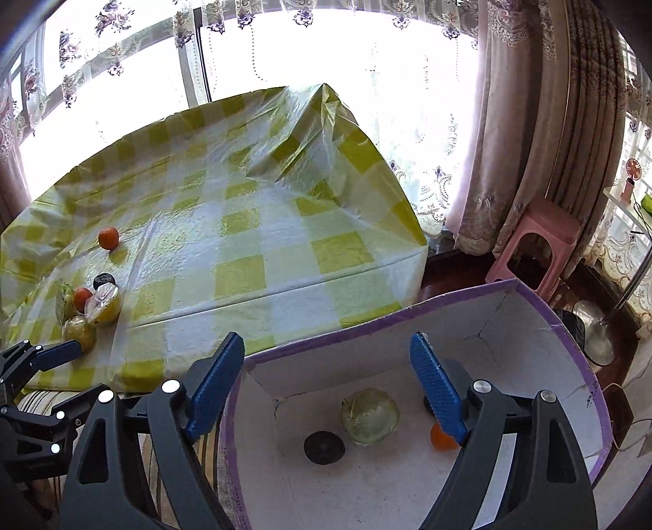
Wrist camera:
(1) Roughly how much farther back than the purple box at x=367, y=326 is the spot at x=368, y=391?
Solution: It's 36 mm deeper.
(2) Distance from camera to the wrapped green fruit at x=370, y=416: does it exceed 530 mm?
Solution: no
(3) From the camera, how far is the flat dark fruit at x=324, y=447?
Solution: 203 mm or so.
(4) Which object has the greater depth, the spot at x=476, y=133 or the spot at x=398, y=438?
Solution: The spot at x=476, y=133 lies farther out.
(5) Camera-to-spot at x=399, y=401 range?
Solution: It's 250 mm away.
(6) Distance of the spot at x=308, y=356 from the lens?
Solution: Somewhere near 202 mm.
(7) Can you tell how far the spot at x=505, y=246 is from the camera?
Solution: About 946 mm.
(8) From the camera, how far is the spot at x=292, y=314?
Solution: Estimated at 218 mm.
